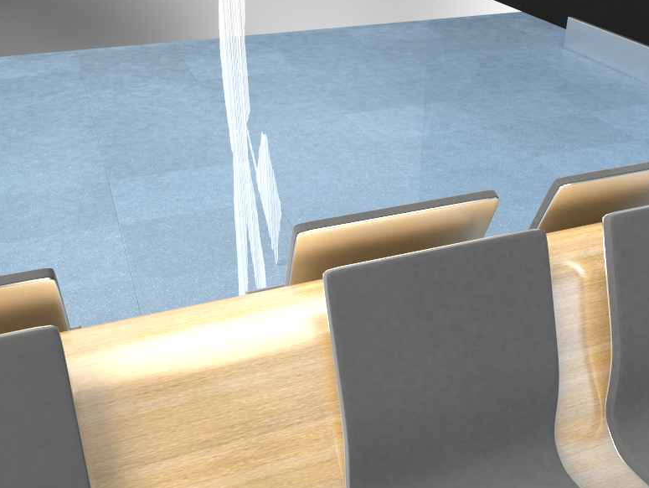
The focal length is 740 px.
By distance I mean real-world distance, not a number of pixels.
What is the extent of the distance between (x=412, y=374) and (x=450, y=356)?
9 centimetres

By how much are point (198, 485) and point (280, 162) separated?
2748mm

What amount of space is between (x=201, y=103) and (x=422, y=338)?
369 cm

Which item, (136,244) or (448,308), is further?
(136,244)

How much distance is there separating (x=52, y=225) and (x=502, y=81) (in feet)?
10.7

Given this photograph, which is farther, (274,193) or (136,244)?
(136,244)

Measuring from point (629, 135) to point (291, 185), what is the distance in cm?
209

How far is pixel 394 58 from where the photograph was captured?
18.8ft

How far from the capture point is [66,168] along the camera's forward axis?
399cm

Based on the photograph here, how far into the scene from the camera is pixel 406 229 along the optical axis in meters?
1.66

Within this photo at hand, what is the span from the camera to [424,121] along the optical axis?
15.0 ft

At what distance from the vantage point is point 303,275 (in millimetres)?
1677

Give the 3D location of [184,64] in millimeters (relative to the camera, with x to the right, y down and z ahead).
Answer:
(-1046, -1347, 5610)

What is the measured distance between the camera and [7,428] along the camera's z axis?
1.26 meters

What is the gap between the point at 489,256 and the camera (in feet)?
4.92

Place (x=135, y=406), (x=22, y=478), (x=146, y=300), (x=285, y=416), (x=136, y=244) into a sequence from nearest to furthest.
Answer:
1. (x=22, y=478)
2. (x=135, y=406)
3. (x=285, y=416)
4. (x=146, y=300)
5. (x=136, y=244)

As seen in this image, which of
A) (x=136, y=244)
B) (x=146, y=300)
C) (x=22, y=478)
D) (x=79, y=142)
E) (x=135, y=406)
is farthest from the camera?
(x=79, y=142)

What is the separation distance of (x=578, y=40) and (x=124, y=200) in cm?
394

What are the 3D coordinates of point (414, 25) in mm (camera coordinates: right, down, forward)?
(812, -1958, 6618)

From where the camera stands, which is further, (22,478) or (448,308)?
(448,308)

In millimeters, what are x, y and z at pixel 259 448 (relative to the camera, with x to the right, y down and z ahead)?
(-128, 401, 1473)

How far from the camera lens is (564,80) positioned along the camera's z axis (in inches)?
206

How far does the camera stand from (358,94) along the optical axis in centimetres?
500
